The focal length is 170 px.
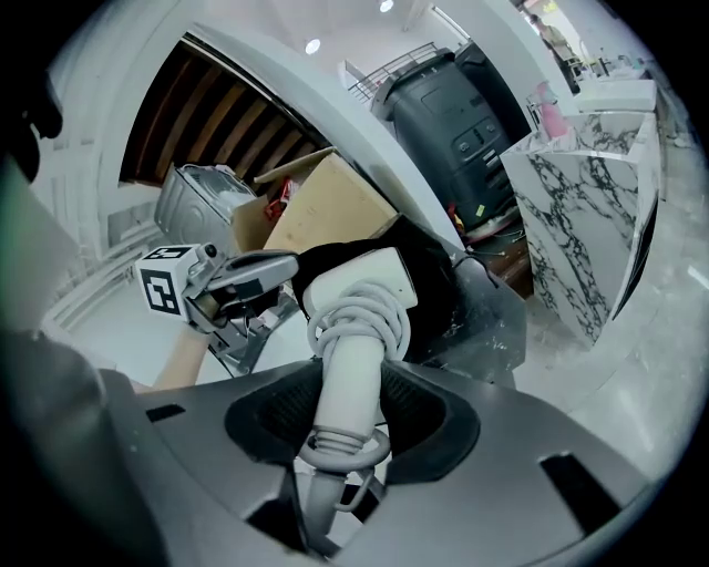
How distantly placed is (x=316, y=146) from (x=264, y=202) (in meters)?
1.592

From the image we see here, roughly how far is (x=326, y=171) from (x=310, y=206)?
120 millimetres

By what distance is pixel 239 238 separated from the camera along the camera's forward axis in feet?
1.894

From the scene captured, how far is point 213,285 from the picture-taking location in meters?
0.147

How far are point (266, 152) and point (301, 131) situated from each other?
0.480 m

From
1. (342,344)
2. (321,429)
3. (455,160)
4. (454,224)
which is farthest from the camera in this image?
(454,224)

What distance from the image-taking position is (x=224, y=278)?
0.154 m

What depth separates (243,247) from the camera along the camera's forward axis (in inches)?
23.51

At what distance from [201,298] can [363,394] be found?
18.9 cm

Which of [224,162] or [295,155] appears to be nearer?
[224,162]

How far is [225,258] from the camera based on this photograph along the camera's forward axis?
19.8 centimetres

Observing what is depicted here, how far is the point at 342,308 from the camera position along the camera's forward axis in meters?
0.105

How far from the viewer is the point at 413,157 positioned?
76.8cm

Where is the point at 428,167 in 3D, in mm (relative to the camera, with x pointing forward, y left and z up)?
(761, -396, 607)

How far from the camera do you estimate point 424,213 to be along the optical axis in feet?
2.378

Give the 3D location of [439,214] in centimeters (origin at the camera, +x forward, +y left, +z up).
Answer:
(72.3, -40.6, 31.7)

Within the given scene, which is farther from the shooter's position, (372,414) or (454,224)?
(454,224)
